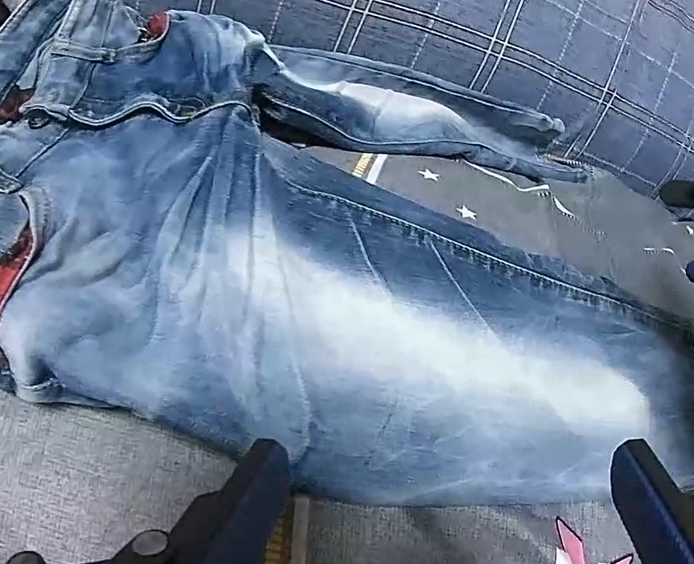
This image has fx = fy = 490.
How far into the scene is the surface at x=463, y=48, counting from the camera in centimeters? No need to be exact.
Answer:
46
Work out how far the jeans at x=262, y=280 is from the camera's viewpoint. Measure in centimeters. No need to be exact.
Answer:
22
please estimate depth for the surface at x=483, y=343
Measure in centimeters. No need to be exact.
Answer:
26
How far from the camera would you say the surface at x=206, y=377 is in centimeters? No need to be exact.
Answer:
18
Work out how far the surface at x=116, y=50 is from the camera's viewpoint. Measure in centimeters. No need to be exact.
Answer:
31
Which is further off, the surface at x=454, y=448 or the surface at x=461, y=14?
Answer:
surface at x=461, y=14
